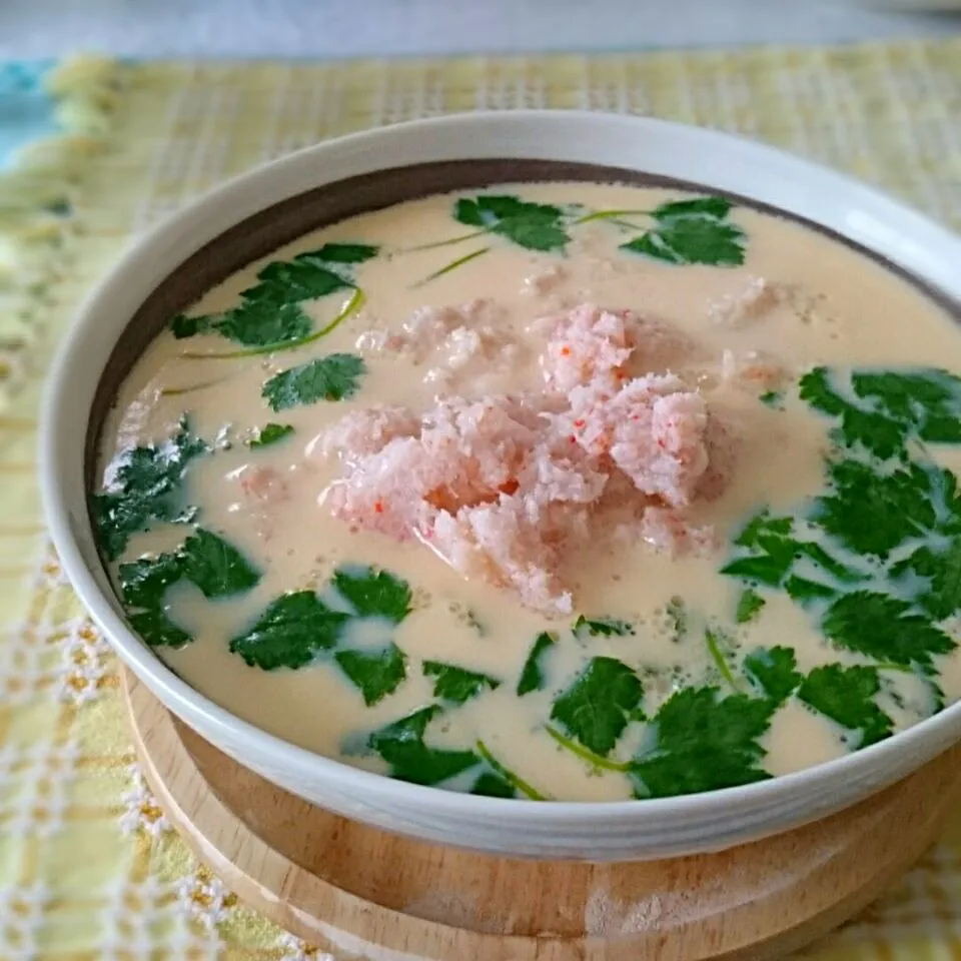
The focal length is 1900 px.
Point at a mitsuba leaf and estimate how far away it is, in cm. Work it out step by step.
Location: (315, 381)
Opposite edges: (263, 396), (366, 367)
Span in pixels = √((366 − 263)² + (396 − 367)²) = 107 px
Physical span ≈ 2.2 cm
Distance from the camera = focal length × physical span ÷ span in pixels = 1900 × 2.2 ÷ 107 = 39.1 cm
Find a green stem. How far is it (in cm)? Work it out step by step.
Location: (286, 343)
Opposite edges: (180, 355), (364, 299)
Span in pixels = √((364 − 180)² + (355 − 299)²) = 192 px
Physical span ≈ 4.1 cm
Distance from the camera = focal length × physical span ÷ span in pixels = 1900 × 4.1 ÷ 192 = 40.6 cm
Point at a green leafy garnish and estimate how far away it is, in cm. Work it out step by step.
Location: (280, 297)
Opposite edges: (178, 337), (376, 249)
Span in pixels = √((376 − 178)² + (337 − 249)²) = 217 px
Physical span ≈ 4.7 cm
Distance from the camera = focal length × physical span ÷ span in pixels = 1900 × 4.7 ÷ 217 = 41.2 cm
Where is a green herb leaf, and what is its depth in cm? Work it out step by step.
Location: (143, 490)
Opposite edges: (99, 544), (190, 432)
Span in pixels = √((190 − 99)² + (544 − 432)²) = 144 px
Physical span ≈ 2.8 cm
Distance from the camera = focal length × physical span ÷ span in pixels = 1900 × 2.8 ÷ 144 = 36.9 cm
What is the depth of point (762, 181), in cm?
43.3
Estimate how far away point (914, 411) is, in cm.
38.6
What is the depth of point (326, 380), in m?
0.39
